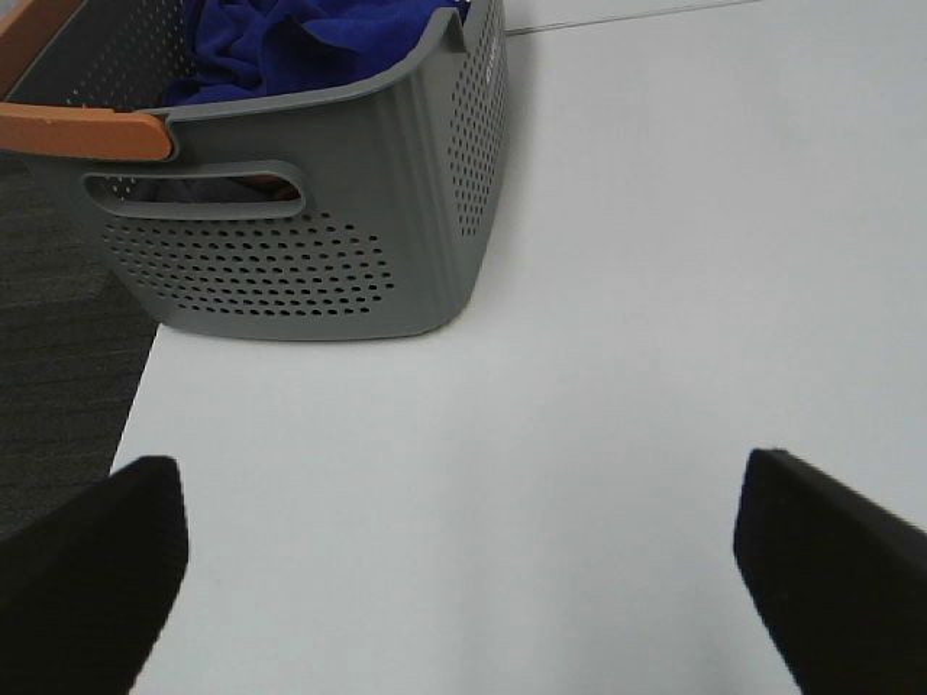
Which way is the orange handle @ (87, 131) from the gripper, left or right? left
Which way is the grey perforated basket @ (335, 233) from the gripper, left or right? left
Quick one: in the hand's frame, is the orange handle @ (87, 131) up or down from the tool line, and how far? Round it. Write numbers in words. three centimetres up
What's the z-distance of the orange handle @ (87, 131) from the camera? Round it. Write numbers in words. thirty-three centimetres
Robot self-check: advance 50 centimetres in gripper direction; still short of the grey perforated basket @ (335, 233)? (Y/N) N
